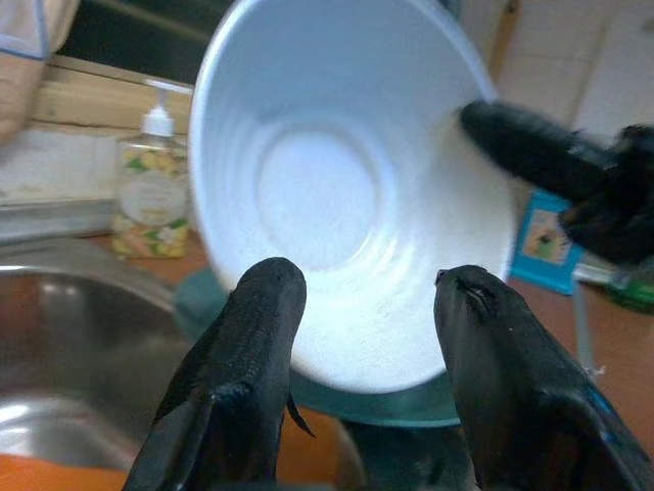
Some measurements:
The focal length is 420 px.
### Of the point at [52, 294] and the point at [298, 314], which is a longer way from the camera?
(A) the point at [298, 314] (B) the point at [52, 294]
(B)

### What's the camera's distance to the point at [514, 305]?
(A) 6 inches (B) 3 inches
(B)

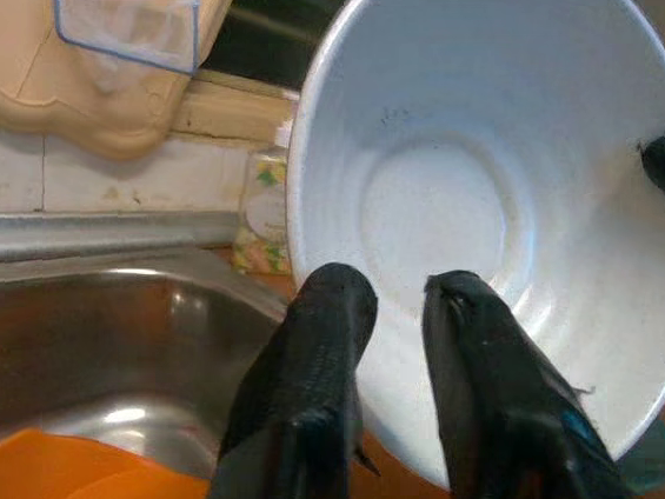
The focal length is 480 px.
### Of the point at [98, 219] and the point at [390, 252], which is a longer way from the camera?
(A) the point at [98, 219] (B) the point at [390, 252]
(A)

### What's the camera's distance to the point at [108, 265]?
(A) 32 inches (B) 16 inches (C) 64 inches
(B)

